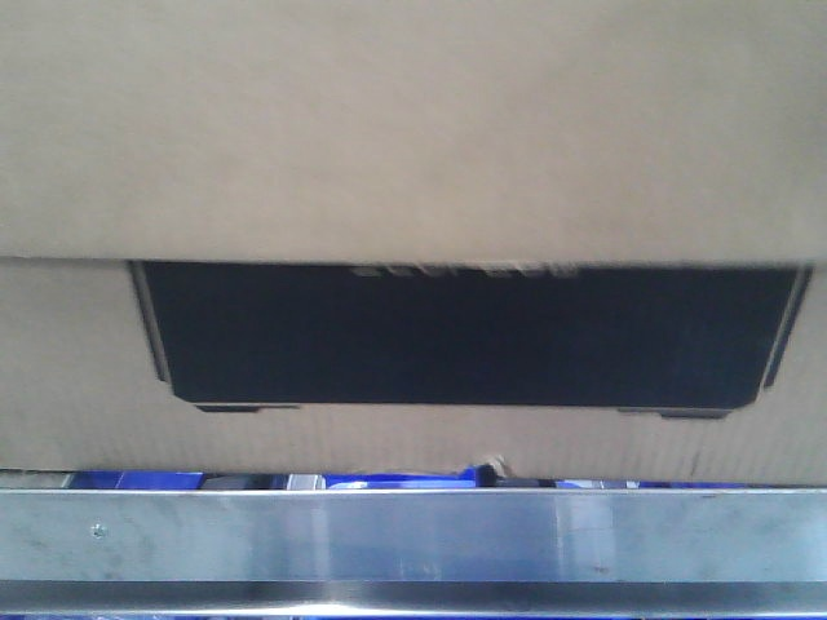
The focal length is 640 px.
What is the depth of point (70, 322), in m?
0.251
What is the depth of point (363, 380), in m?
0.264
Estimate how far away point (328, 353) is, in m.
0.257
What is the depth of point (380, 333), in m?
0.253
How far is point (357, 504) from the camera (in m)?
0.294
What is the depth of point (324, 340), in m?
0.255
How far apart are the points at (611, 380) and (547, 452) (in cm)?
4.6
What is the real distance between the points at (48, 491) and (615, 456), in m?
0.261
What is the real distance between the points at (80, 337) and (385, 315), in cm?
12.3
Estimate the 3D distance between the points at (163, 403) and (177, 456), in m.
0.031
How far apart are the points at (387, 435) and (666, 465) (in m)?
0.125
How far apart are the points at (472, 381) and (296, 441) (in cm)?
8.3
